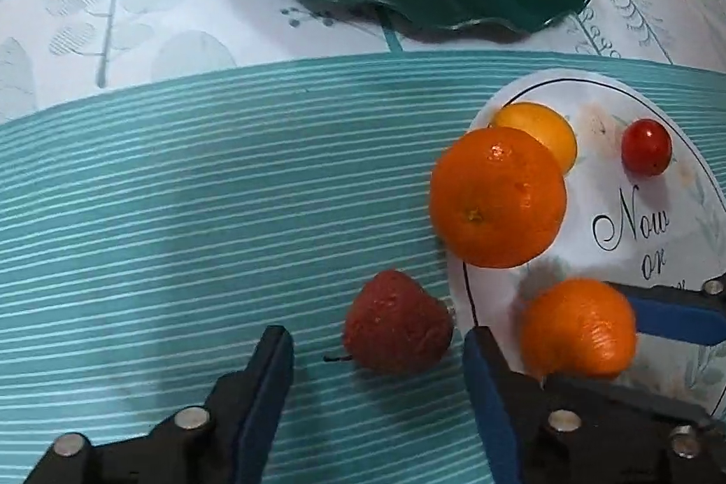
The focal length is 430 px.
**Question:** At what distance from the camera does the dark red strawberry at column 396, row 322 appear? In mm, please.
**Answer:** Approximately 117 millimetres.

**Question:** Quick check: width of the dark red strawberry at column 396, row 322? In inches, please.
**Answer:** Approximately 1.2 inches.

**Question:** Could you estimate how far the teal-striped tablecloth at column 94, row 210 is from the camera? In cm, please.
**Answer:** Approximately 13.1 centimetres.

